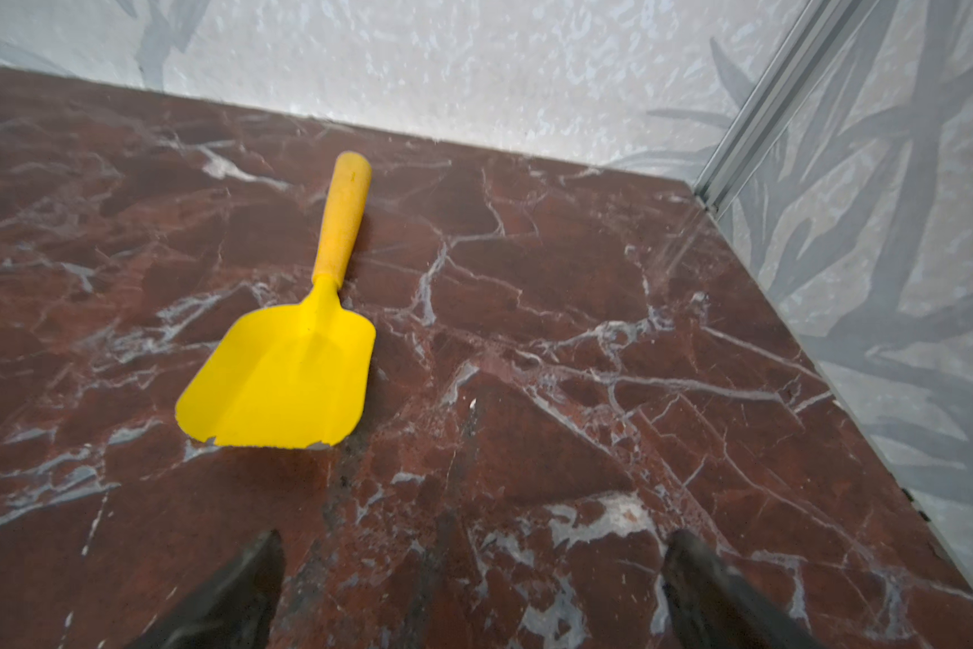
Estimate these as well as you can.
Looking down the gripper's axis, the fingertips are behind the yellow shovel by 79 mm.
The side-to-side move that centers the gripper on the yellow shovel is 85 mm to the left.
